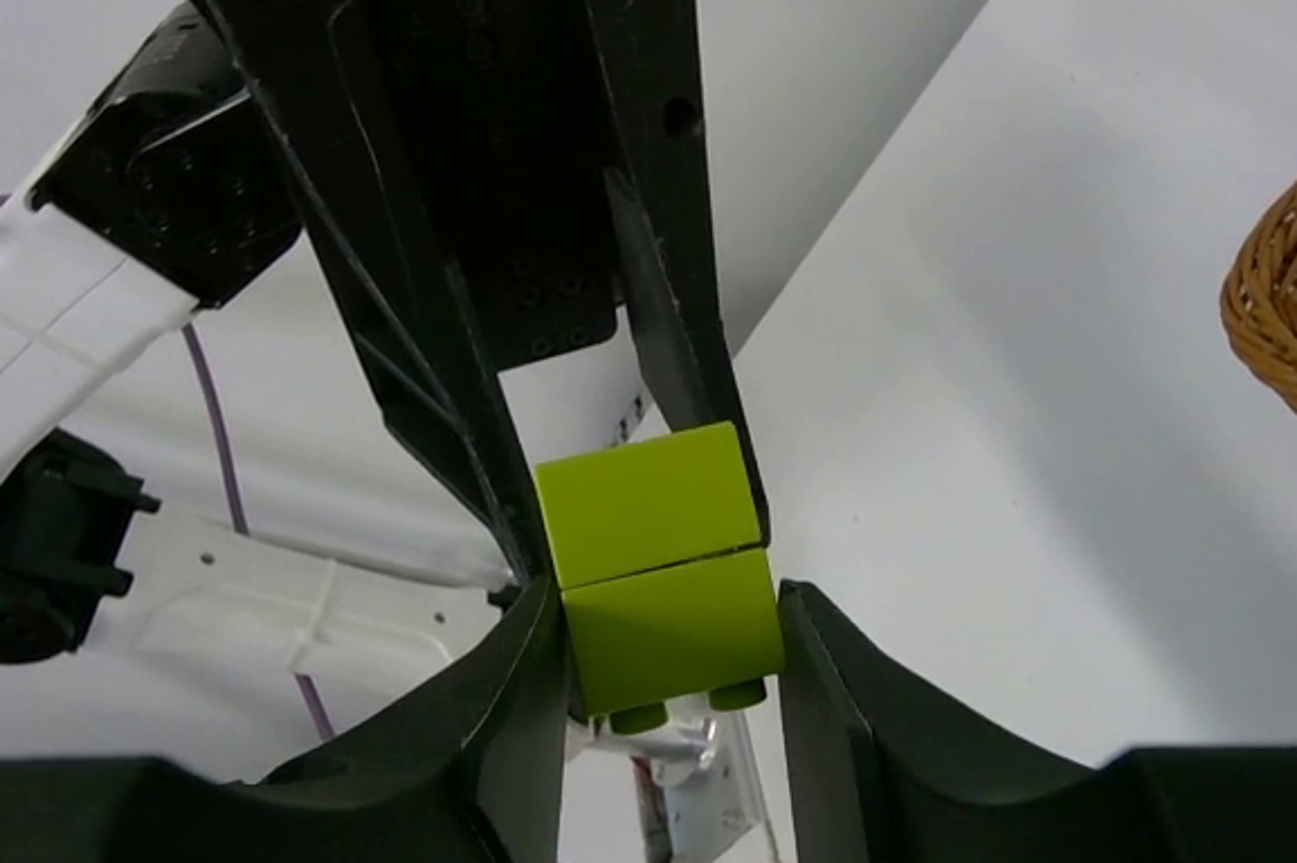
The longest measurement of the smooth lime brick at (657, 504) is around 3 centimeters.
The width across the smooth lime brick at (657, 504) works out to 2 centimeters.
From the lens, the smooth lime brick at (657, 504) is about 13 centimeters away.
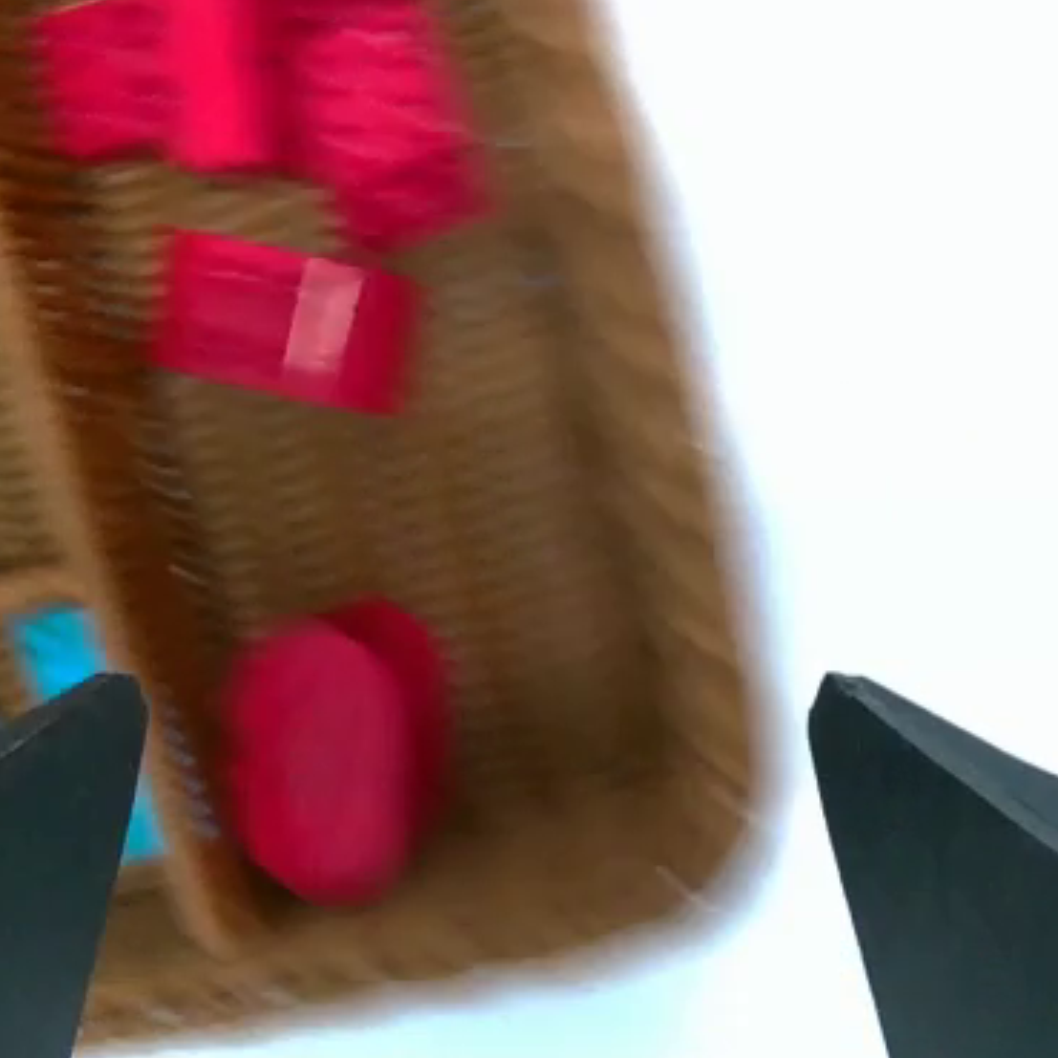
The longest measurement of the red plastic brick at (311, 328) is around 5 centimeters.
The width across the red plastic brick at (311, 328) works out to 3 centimeters.
From the lens, the red plastic brick at (311, 328) is about 24 centimeters away.
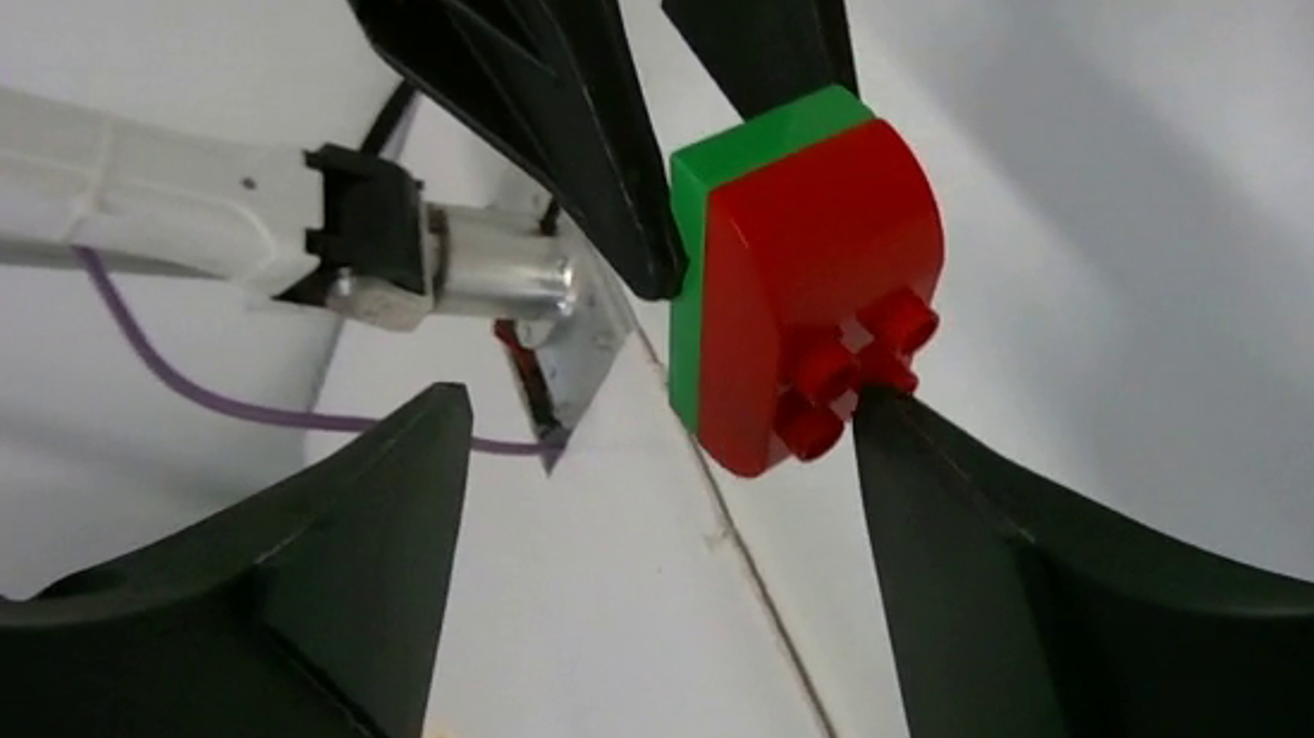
From the lens, the red plastic brick at (823, 247) is about 13 centimeters away.
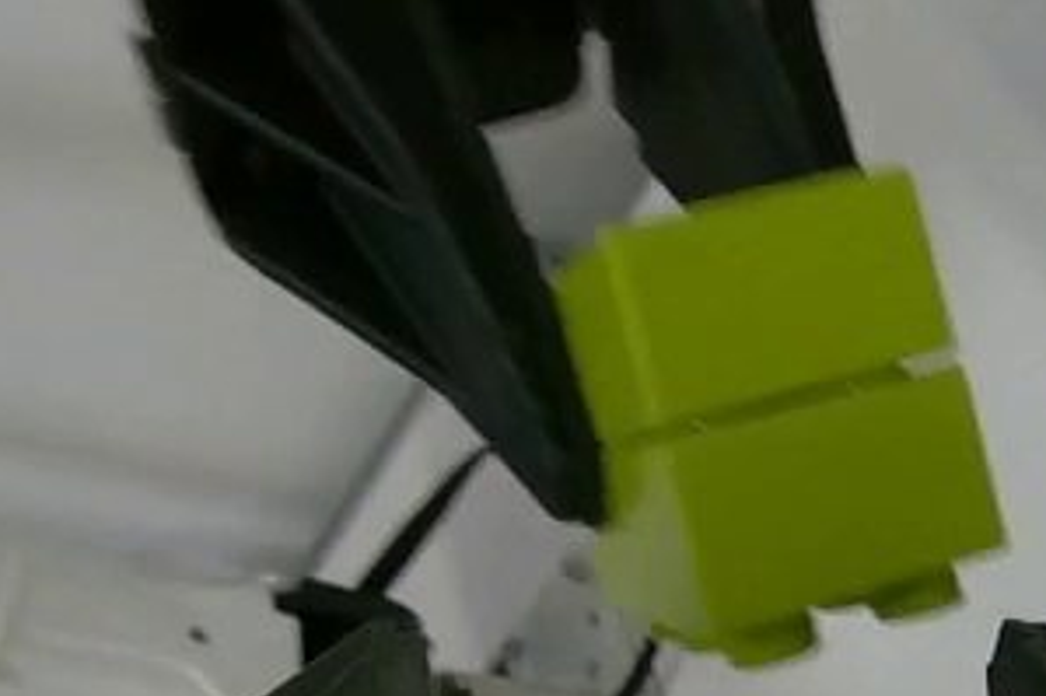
From the lens, the green lego is about 13 centimeters away.
